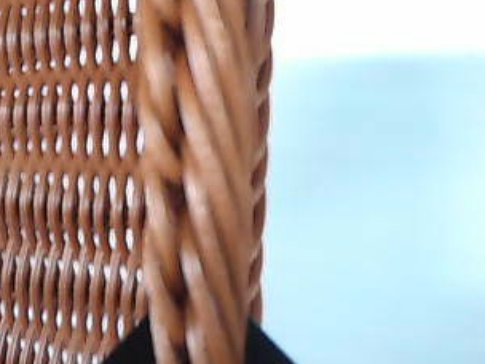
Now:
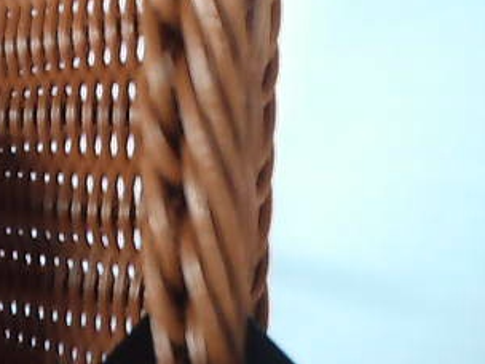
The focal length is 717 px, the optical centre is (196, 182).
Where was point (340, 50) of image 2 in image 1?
hidden
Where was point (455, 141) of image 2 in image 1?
hidden
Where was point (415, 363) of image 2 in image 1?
hidden
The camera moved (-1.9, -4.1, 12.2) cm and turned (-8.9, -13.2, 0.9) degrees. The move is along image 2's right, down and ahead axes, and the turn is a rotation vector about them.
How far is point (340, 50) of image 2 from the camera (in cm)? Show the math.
Match in image 1: hidden, so can't triangulate
Depth ≈ 34.5 cm
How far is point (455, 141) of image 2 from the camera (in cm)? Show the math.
Match in image 1: hidden, so can't triangulate
Depth ≈ 29.7 cm
